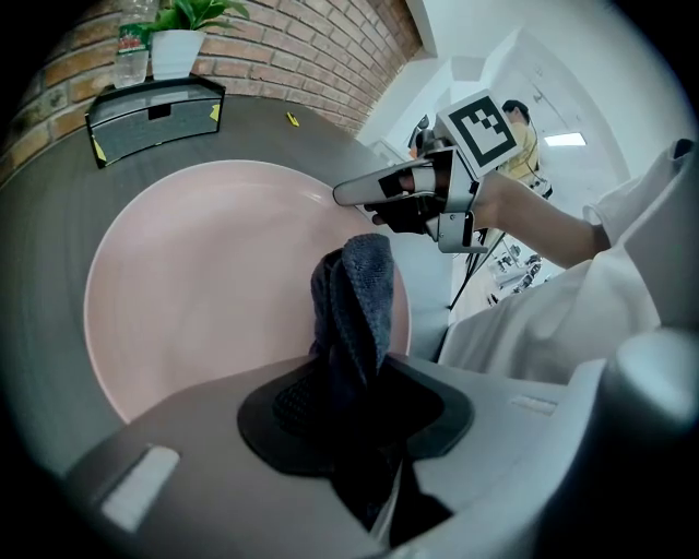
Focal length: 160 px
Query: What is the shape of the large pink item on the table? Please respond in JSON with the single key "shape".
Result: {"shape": "round"}
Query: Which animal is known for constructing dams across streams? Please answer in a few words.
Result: The beaver
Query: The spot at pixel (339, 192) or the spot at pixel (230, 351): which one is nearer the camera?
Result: the spot at pixel (230, 351)
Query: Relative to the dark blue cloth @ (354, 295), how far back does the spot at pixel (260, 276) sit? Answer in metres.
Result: ~0.032 m
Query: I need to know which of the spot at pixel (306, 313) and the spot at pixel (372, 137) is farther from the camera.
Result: the spot at pixel (372, 137)
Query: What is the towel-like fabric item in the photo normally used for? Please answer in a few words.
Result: Wiping and drying surfaces
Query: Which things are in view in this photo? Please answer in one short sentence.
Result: The view includes a pink plate, a dark cloth, a potted plant, a plastic bottle, a brick wall and a person's arm holding a device.
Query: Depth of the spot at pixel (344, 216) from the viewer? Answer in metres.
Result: ~0.188 m
